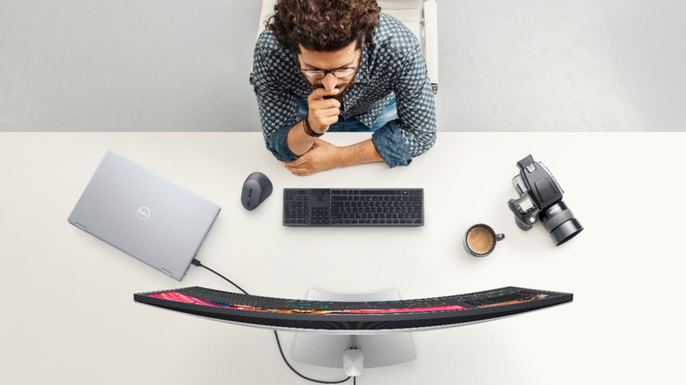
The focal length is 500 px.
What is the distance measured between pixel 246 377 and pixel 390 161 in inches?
26.2

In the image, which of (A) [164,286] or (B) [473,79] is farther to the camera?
(B) [473,79]

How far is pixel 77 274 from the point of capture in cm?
132

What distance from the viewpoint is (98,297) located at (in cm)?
130

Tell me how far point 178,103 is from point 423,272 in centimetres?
142

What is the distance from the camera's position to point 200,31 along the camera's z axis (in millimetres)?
2223

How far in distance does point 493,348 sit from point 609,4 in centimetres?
174

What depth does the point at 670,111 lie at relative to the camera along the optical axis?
2.11 m

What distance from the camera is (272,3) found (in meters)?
1.62

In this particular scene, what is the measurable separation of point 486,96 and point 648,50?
2.39ft

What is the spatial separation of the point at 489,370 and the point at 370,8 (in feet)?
2.95

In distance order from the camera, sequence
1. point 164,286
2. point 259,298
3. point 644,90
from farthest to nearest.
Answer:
point 644,90 → point 164,286 → point 259,298

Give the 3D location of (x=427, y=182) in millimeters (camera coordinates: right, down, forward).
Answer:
(230, -27, 1345)

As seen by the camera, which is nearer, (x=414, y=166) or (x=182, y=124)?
(x=414, y=166)

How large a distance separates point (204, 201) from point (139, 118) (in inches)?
42.3

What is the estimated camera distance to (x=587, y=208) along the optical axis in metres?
1.30

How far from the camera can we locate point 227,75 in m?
2.19

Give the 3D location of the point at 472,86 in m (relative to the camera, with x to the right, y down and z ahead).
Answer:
(0.56, -0.46, 2.15)

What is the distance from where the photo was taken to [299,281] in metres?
1.29

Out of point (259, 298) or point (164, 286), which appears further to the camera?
point (164, 286)

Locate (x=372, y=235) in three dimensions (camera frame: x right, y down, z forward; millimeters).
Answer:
(78, 113, 1313)

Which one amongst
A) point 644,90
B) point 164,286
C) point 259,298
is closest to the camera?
point 259,298

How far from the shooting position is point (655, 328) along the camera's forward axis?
1.23 m
